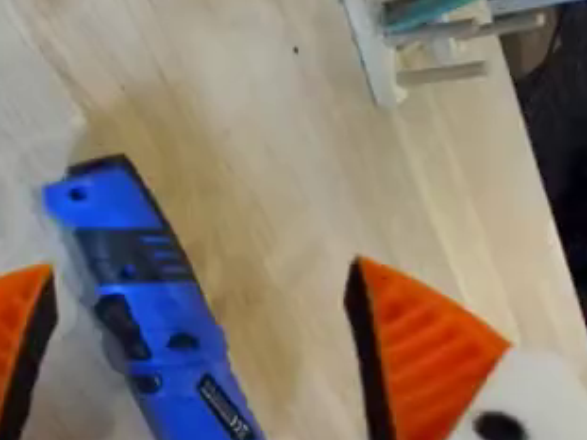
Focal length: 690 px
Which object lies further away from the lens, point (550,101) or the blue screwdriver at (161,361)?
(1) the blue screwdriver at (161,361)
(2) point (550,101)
2

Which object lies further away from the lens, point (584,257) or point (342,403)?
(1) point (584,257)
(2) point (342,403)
1

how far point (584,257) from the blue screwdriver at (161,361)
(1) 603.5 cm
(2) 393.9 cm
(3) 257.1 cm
3

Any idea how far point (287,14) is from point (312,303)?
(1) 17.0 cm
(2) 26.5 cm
1

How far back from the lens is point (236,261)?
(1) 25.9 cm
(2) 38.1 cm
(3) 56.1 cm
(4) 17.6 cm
2

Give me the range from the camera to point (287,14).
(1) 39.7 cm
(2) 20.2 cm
1

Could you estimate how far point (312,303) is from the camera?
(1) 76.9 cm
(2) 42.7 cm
2

